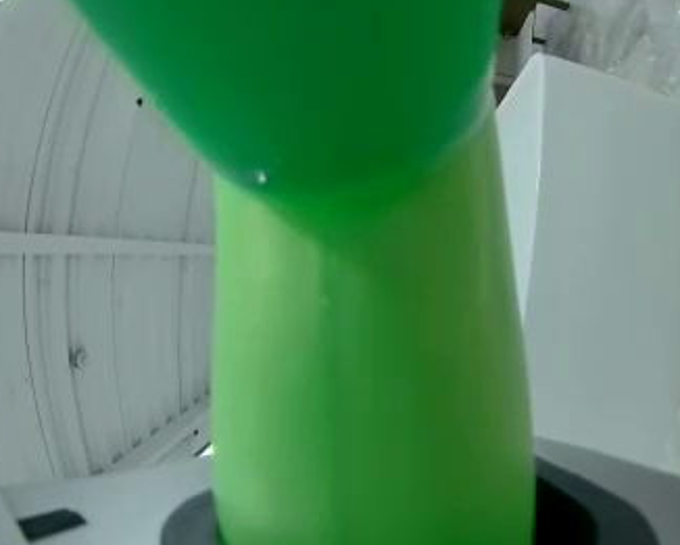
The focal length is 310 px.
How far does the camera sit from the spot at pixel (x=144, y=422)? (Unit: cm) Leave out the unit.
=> 270.7
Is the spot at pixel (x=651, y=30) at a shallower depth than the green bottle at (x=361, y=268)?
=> No
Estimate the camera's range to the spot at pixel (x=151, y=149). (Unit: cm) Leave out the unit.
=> 246.7
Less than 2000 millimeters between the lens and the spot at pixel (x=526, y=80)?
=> Yes
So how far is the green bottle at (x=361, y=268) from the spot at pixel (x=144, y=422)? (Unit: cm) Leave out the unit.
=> 354.8
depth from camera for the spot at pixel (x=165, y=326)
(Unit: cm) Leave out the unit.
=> 294.9
